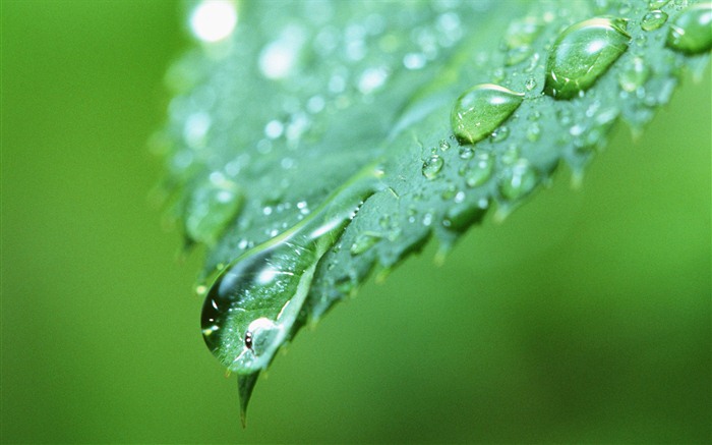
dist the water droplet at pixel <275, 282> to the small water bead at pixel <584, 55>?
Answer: Approximately 17 mm
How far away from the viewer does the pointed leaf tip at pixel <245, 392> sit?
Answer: Approximately 46 mm
